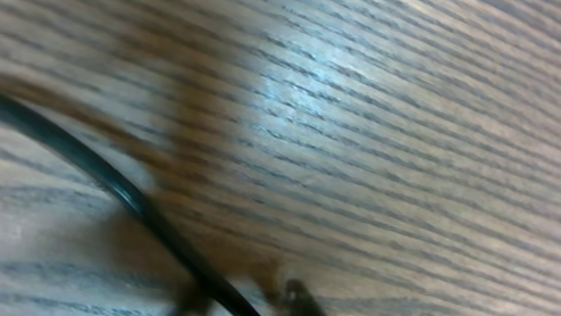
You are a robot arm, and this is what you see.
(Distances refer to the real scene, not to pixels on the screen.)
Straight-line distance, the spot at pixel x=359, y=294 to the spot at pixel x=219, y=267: 4.2cm.
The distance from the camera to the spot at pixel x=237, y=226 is 9.8cm.
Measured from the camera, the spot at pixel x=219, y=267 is 9.8cm away.
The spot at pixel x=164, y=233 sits 9.2cm from the camera.
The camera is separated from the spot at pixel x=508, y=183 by 11.2cm.
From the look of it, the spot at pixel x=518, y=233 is 11.6cm from the camera.
